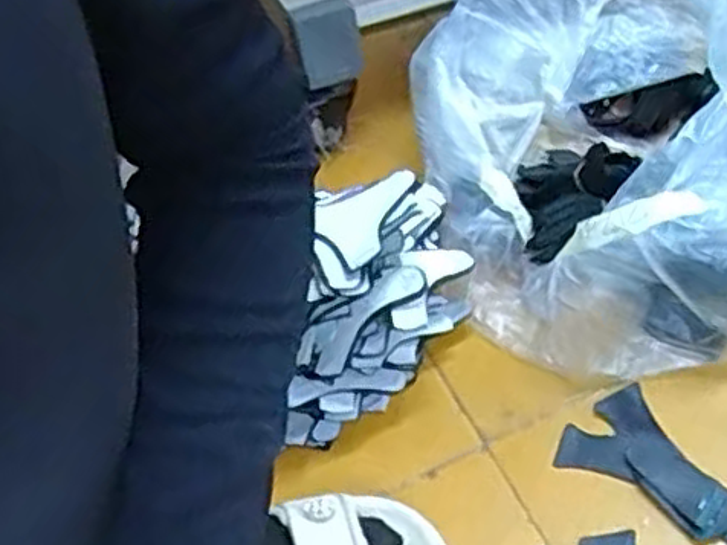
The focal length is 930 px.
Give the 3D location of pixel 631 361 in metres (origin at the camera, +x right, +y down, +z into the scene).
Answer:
(0.194, 0.064, 0.647)

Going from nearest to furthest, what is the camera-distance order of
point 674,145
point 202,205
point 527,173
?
point 202,205
point 674,145
point 527,173

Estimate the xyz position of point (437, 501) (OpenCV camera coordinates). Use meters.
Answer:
(0.050, 0.154, 0.611)

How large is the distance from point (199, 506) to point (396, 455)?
300mm

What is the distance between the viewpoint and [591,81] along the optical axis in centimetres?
79.7

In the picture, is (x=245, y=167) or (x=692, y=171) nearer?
(x=245, y=167)

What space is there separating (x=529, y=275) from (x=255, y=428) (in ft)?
1.192

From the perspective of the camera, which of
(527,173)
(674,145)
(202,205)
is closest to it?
(202,205)

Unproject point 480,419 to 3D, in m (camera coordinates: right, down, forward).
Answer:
(0.084, 0.105, 0.650)

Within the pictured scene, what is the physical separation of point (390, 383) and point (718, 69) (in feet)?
1.028

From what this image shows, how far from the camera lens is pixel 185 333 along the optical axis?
36.4cm

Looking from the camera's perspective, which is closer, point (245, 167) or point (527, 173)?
point (245, 167)

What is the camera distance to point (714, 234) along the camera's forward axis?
591 millimetres

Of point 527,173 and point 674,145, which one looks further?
point 527,173

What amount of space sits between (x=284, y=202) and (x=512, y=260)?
14.16 inches

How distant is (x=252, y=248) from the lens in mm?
364

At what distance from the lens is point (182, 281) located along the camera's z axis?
363mm

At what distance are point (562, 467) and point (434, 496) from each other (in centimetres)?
8.9

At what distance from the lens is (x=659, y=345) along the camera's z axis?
0.639 metres

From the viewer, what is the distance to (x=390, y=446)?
0.643m

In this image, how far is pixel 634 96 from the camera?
81.1 centimetres

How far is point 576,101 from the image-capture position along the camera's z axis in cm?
80.8

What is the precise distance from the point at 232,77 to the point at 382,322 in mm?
304
